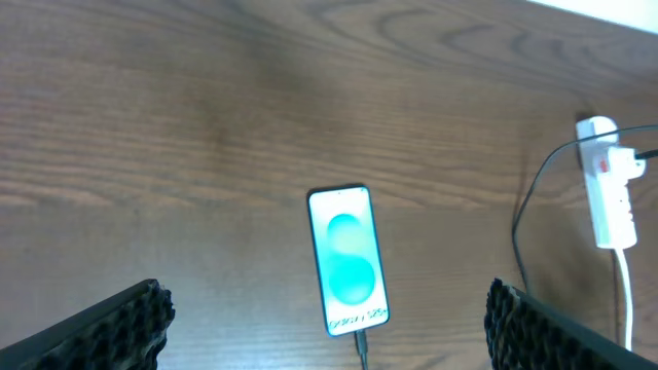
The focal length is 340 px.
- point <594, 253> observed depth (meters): 0.508
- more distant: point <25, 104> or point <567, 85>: point <567, 85>
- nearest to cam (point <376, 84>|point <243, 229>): point <243, 229>
